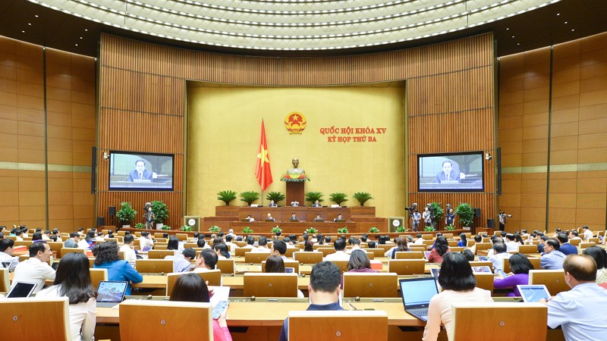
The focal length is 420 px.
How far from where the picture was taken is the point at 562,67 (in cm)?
1652

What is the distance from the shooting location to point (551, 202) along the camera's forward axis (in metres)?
16.5

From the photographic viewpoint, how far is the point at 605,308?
2.33 meters

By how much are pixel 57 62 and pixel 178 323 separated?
18232mm

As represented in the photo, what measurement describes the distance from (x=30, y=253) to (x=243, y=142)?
47.7ft

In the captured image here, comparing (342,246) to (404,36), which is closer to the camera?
(342,246)

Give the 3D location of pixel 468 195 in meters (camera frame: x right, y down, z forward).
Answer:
(6.32, 0.94, 15.94)

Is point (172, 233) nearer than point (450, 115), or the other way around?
point (172, 233)

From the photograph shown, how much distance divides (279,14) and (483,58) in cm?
821

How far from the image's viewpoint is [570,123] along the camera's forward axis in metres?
16.1

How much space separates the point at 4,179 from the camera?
1524 centimetres

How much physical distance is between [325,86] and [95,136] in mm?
10024

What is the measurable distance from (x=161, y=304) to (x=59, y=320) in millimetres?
608

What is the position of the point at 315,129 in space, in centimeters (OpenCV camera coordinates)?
(53, -184, 1883)

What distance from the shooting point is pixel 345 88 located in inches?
742

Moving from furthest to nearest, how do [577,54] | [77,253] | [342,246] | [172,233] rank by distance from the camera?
[577,54], [172,233], [342,246], [77,253]

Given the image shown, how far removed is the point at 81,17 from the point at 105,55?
6.36 ft

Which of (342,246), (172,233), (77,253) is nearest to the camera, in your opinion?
(77,253)

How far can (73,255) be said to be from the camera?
271cm

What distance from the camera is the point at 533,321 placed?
204 cm

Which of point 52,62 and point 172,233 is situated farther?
point 52,62

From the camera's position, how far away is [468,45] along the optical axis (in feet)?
53.8

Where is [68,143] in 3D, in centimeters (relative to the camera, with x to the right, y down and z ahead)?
(-958, -110, 1698)
